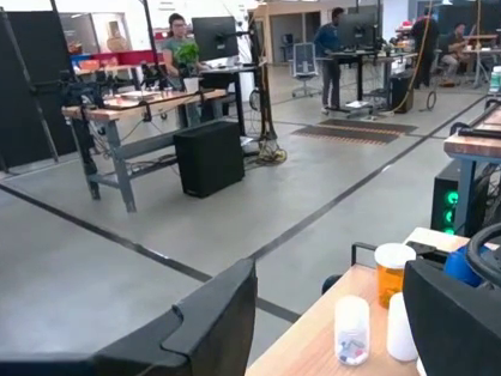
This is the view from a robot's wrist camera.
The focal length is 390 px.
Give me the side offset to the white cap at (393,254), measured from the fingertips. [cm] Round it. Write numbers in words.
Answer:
right by nine centimetres
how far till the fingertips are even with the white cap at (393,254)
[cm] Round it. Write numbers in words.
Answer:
thirty-one centimetres
